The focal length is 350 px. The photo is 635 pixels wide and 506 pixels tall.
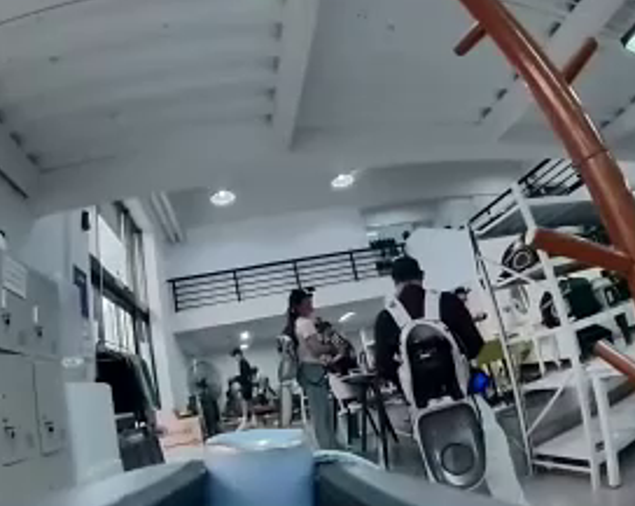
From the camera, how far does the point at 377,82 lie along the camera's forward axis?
2.50m

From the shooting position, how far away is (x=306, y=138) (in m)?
2.76

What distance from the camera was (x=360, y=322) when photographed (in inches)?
249.35

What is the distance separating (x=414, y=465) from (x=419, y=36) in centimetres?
303.6

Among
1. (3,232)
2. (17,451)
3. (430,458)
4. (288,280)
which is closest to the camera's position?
(17,451)

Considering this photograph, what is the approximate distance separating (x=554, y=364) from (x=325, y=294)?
3825mm

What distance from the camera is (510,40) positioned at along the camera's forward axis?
1.012 feet

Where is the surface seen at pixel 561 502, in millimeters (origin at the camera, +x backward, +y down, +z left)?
(-1650, 1432, -1529)

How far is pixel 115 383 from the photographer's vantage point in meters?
2.98

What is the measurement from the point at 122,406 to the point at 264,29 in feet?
11.10

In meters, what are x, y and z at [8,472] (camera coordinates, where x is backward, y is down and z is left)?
(-0.861, 0.809, 1.133)

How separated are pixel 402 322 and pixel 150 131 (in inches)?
83.31

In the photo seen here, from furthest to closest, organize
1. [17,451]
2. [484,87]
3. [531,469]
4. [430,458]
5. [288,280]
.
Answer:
[288,280]
[484,87]
[531,469]
[430,458]
[17,451]

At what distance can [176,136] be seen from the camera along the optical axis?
2479 mm

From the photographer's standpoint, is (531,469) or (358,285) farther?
(358,285)

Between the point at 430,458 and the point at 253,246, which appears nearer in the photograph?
the point at 430,458

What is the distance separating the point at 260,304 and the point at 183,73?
13.627ft

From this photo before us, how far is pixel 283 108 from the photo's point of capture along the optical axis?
2.33 m

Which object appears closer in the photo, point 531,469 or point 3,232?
point 3,232

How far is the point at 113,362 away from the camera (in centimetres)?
304.2

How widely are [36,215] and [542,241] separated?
9.990 feet

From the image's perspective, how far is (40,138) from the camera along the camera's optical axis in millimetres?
1974

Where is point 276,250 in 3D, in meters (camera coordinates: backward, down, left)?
(-5.951, -0.043, 0.683)
